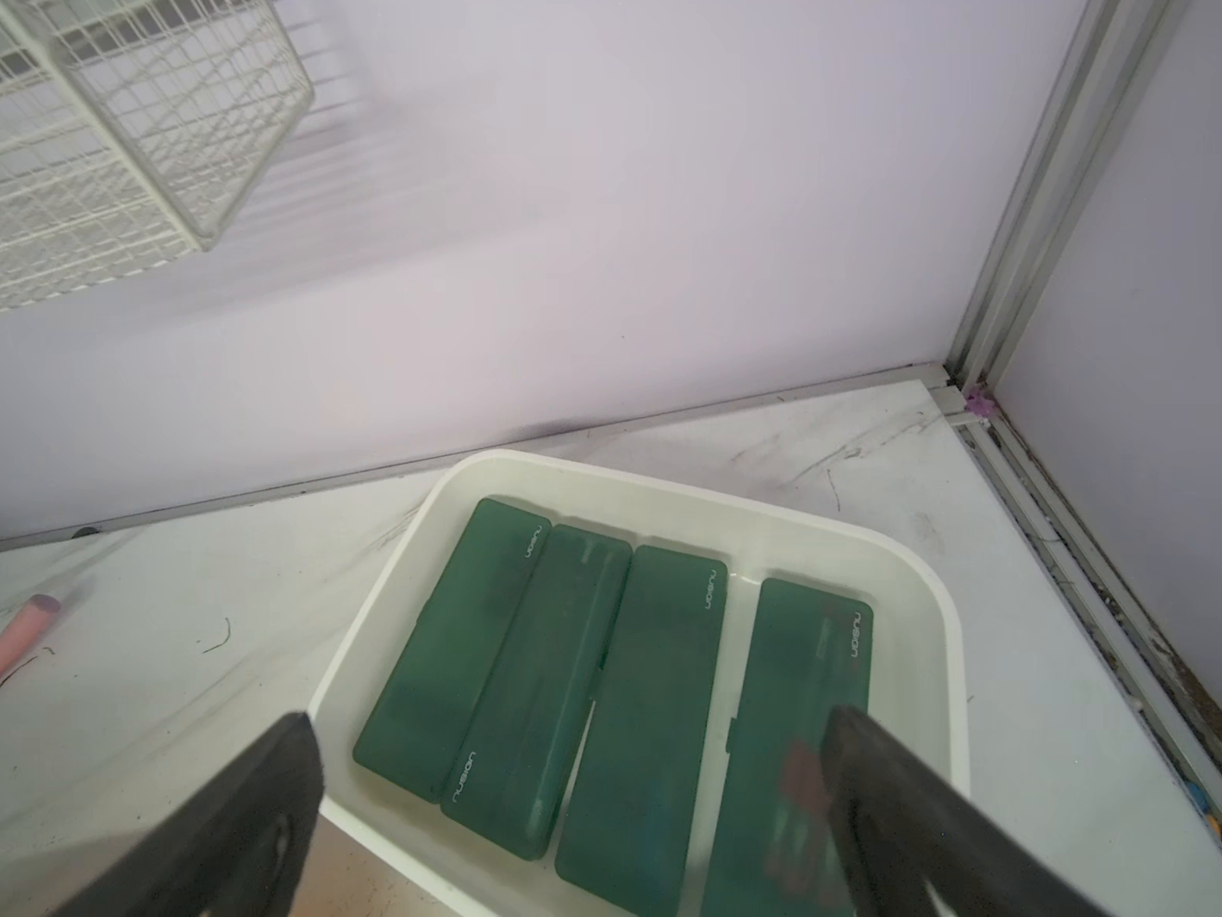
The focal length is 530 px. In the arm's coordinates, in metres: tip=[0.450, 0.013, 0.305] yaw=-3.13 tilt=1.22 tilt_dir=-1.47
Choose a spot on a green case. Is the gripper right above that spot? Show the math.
Green case: pixel (620, 856)
Spot straight below the gripper: (670, 883)
Error right in the image ≈ -0.026 m
Error up in the image ≈ 0.011 m
Image right, in the arm's axes = (cos(yaw), sin(yaw)) = (cos(-3.13), sin(-3.13)) = (-1.000, -0.012)
Image up, in the arm's axes = (-sin(yaw), cos(yaw)) = (0.012, -1.000)
Move = error right * image right + error up * image up = -0.026 * (-1.000, -0.012) + 0.011 * (0.012, -1.000) = (0.026, -0.011) m
Target = tip + move = (0.450, 0.013) + (0.026, -0.011) = (0.476, 0.002) m
Length of the move = sqrt(0.026^2 + (-0.011)^2) = 0.028 m
Lined up (within 0.02 m)? 0.028 >= 0.02, so no
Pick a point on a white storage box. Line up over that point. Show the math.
White storage box: pixel (766, 540)
Spot straight below the gripper: (670, 883)
Error right in the image ≈ 0.089 m
Error up in the image ≈ 0.169 m
Image right, in the arm's axes = (cos(yaw), sin(yaw)) = (cos(-3.13), sin(-3.13)) = (-1.000, -0.012)
Image up, in the arm's axes = (-sin(yaw), cos(yaw)) = (0.012, -1.000)
Move = error right * image right + error up * image up = 0.089 * (-1.000, -0.012) + 0.169 * (0.012, -1.000) = (-0.087, -0.170) m
Target = tip + move = (0.450, 0.013) + (-0.087, -0.170) = (0.363, -0.157) m
Length of the move = sqrt((-0.087)^2 + (-0.170)^2) = 0.191 m
Already lined up (within 0.02 m)? 0.191 >= 0.02, so no
